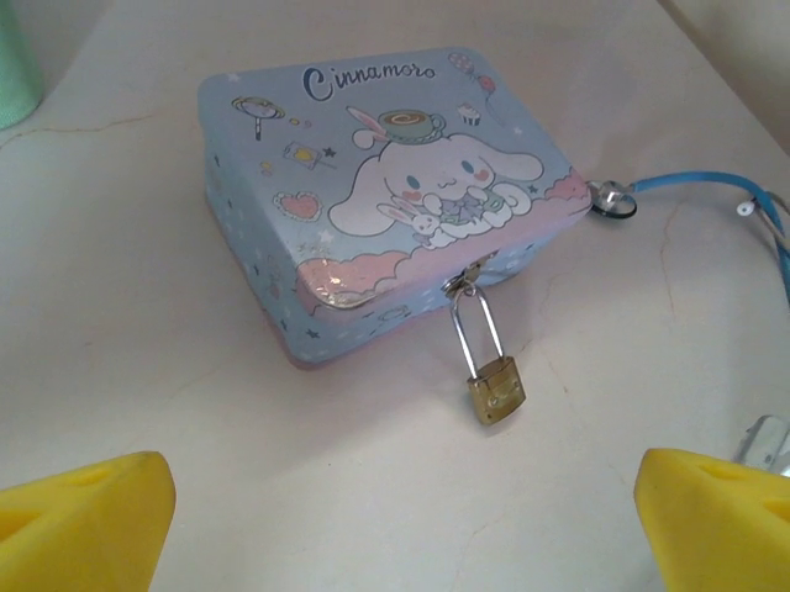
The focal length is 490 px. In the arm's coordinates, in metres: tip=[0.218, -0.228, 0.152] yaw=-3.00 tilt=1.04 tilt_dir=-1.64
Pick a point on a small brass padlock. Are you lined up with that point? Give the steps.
Small brass padlock: pixel (494, 387)
Going straight down, the gripper lands at: (291, 540)
Gap right in the picture ~ 0.093 m
Gap up in the picture ~ 0.073 m
Picture right, in the arm's axes = (cos(yaw), sin(yaw)) = (cos(-3.00), sin(-3.00)) = (-0.990, -0.141)
Picture up, in the arm's axes = (-sin(yaw), cos(yaw)) = (0.141, -0.990)
Move = gap right * picture right + gap up * picture up = 0.093 * (-0.990, -0.141) + 0.073 * (0.141, -0.990) = (-0.082, -0.085) m
Target = tip + move = (0.218, -0.228) + (-0.082, -0.085) = (0.136, -0.313) m
Distance to move = sqrt((-0.082)**2 + (-0.085)**2) = 0.118 m
Lined up (within 0.02 m)? 0.118 >= 0.02, so no
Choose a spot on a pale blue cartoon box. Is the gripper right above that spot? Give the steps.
Pale blue cartoon box: pixel (383, 185)
Going straight down, the gripper lands at: (291, 540)
Gap right in the picture ~ 0.014 m
Gap up in the picture ~ 0.137 m
Picture right, in the arm's axes = (cos(yaw), sin(yaw)) = (cos(-3.00), sin(-3.00)) = (-0.990, -0.141)
Picture up, in the arm's axes = (-sin(yaw), cos(yaw)) = (0.141, -0.990)
Move = gap right * picture right + gap up * picture up = 0.014 * (-0.990, -0.141) + 0.137 * (0.141, -0.990) = (0.005, -0.138) m
Target = tip + move = (0.218, -0.228) + (0.005, -0.138) = (0.223, -0.366) m
Distance to move = sqrt(0.005**2 + (-0.138)**2) = 0.138 m
Lined up (within 0.02 m)? 0.138 >= 0.02, so no
